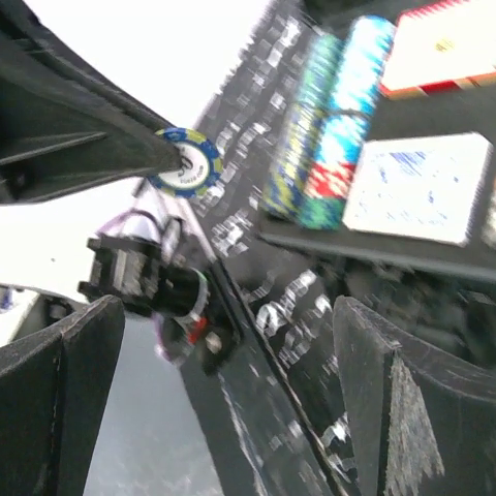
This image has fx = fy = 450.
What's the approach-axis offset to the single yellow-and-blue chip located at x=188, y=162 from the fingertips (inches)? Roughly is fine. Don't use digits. four inches
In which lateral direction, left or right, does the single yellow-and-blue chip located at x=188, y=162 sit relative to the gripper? left
